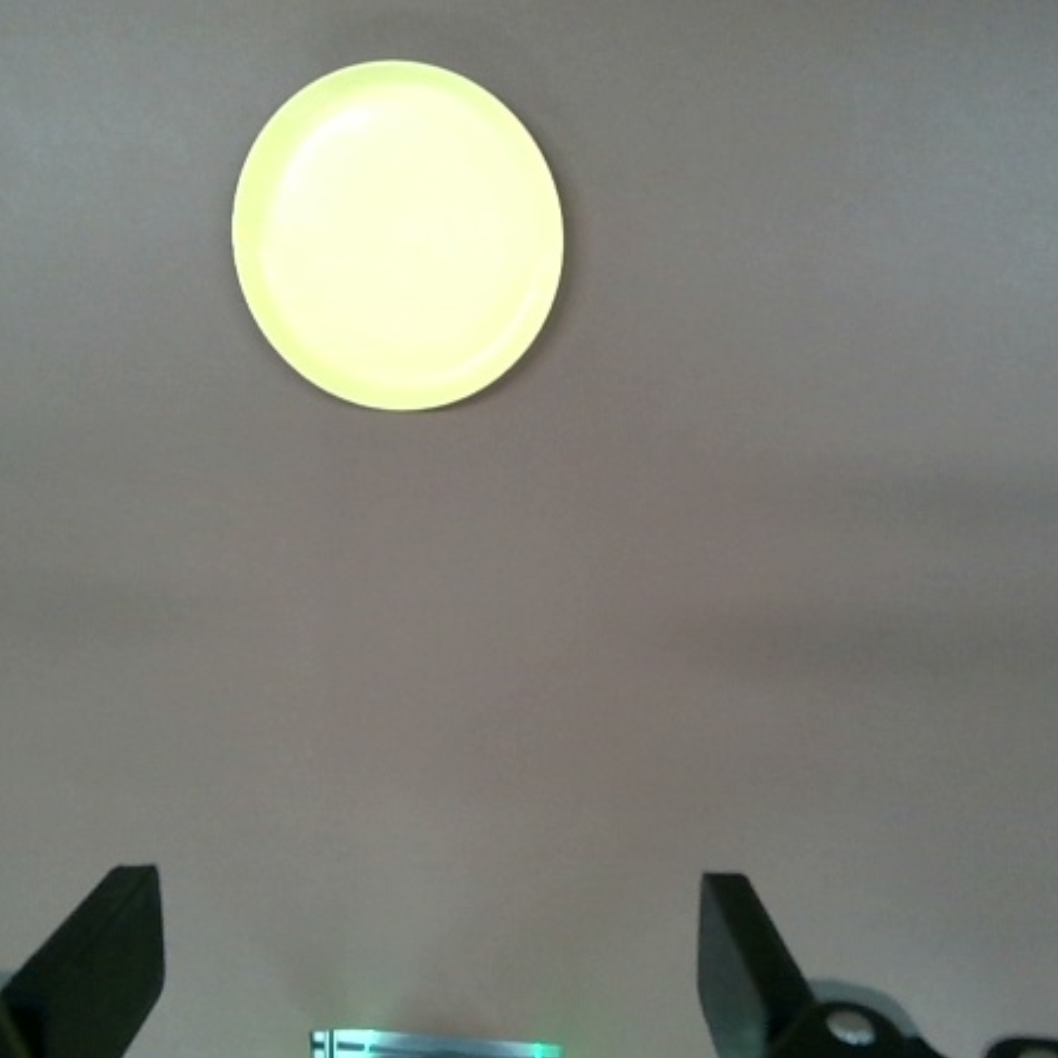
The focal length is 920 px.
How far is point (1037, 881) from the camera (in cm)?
63.7
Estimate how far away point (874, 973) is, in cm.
66.8
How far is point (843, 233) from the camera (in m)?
0.511
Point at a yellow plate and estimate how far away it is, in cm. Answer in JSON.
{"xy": [398, 235], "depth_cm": 51.8}
